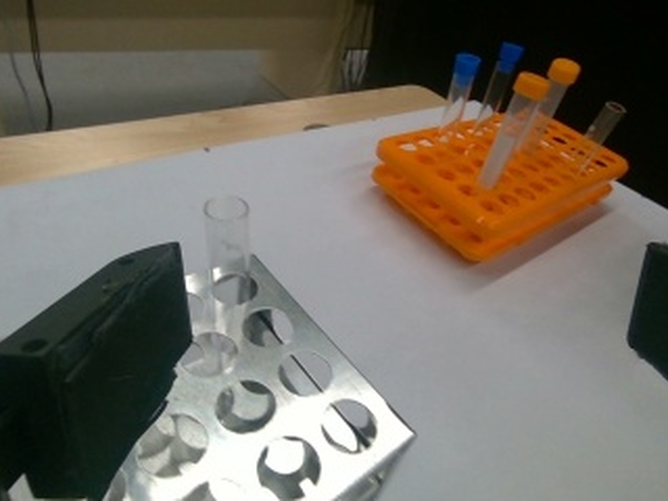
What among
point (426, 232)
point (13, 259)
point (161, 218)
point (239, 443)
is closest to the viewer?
point (239, 443)

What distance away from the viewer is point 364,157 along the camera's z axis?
43.6 cm

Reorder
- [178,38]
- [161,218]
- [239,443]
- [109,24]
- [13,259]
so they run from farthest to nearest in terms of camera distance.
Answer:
1. [178,38]
2. [109,24]
3. [161,218]
4. [13,259]
5. [239,443]

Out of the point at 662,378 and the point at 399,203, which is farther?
the point at 399,203

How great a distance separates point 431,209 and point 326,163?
4.49 inches

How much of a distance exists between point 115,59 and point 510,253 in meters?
2.320

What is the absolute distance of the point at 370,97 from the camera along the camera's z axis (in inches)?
23.93

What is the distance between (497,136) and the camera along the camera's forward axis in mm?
314

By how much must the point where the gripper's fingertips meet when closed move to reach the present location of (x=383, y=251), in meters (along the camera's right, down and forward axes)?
(0.020, -0.001, 0.223)

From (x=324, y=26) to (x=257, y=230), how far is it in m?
1.687

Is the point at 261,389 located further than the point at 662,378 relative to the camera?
No

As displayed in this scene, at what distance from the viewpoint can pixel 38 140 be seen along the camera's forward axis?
1.292 feet

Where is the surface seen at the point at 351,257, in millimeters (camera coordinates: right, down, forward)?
(13, 5, 322)

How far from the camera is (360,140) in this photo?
462 mm

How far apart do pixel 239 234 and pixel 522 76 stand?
230mm

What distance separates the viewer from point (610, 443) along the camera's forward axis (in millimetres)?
240

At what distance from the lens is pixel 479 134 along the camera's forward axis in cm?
40.8

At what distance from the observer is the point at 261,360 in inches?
6.21

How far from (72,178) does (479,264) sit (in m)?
0.305

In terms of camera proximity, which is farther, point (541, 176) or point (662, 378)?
point (541, 176)

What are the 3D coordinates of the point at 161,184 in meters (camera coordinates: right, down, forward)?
(-0.128, -0.049, 0.346)

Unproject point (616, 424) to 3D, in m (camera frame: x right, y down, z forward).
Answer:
(0.163, 0.101, 0.250)

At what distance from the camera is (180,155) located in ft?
1.252

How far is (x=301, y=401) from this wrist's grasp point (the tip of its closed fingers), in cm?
6.6

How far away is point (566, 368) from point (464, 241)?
10.9 cm

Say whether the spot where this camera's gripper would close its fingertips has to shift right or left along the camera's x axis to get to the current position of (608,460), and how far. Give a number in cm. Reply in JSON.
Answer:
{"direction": "right", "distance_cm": 13.0}

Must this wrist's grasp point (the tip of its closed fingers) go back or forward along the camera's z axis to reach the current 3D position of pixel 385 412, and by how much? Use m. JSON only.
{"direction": "forward", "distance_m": 0.040}
